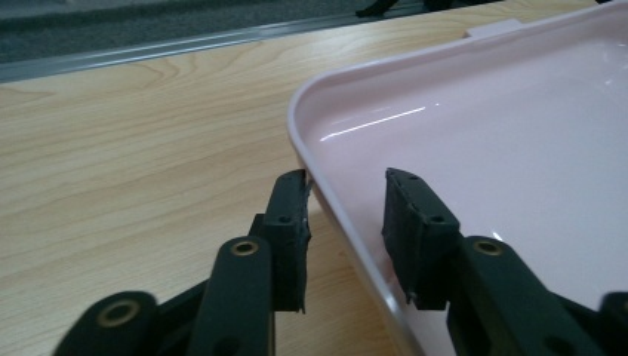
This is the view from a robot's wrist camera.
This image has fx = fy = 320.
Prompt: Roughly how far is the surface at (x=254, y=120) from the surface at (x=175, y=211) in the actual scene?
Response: 3.3 in

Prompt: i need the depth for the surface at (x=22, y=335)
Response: 6.2 in

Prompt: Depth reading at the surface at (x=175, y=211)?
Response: 7.7 in

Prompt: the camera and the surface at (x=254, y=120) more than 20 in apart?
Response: no

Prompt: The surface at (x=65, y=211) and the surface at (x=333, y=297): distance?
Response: 6.5 in

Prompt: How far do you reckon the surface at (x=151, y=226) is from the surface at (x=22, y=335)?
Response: 2.9 in

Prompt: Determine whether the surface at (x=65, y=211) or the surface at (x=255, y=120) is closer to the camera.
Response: the surface at (x=65, y=211)

